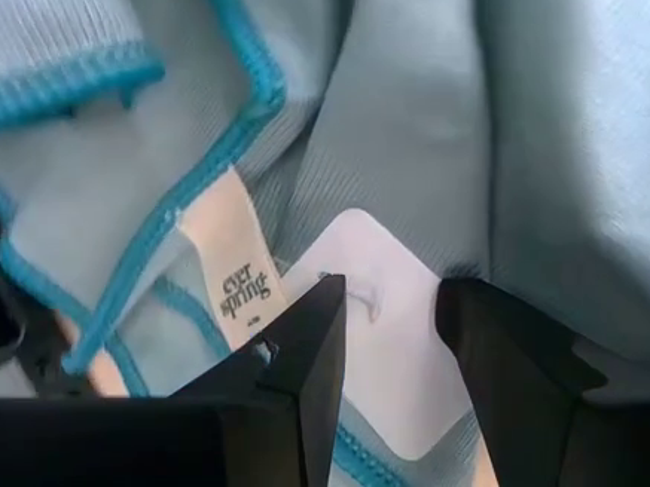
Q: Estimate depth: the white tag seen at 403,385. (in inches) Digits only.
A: 4
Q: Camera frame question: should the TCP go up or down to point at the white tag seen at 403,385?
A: down
